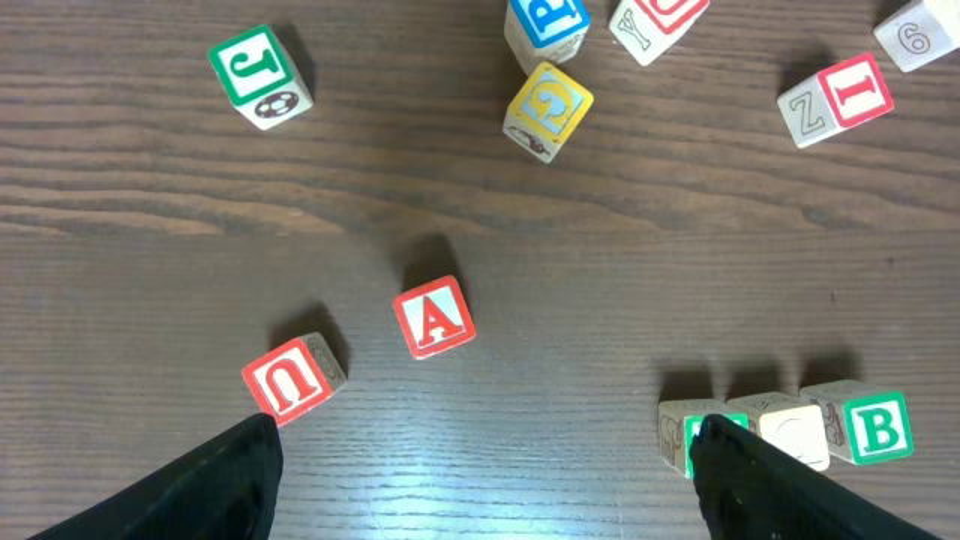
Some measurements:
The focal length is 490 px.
> Give me the fingertip distance to the block located at x=255, y=68.
Estimated at 201 mm.
> Give me the fingertip distance to the cube located at x=551, y=104.
Estimated at 170 mm.
